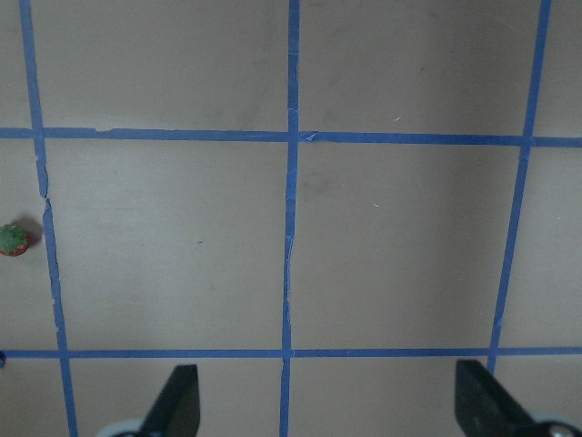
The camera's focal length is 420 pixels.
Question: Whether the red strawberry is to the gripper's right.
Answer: no

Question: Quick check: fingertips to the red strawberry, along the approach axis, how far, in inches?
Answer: 9.3 inches

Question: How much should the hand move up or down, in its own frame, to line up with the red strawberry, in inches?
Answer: up by 0.5 inches

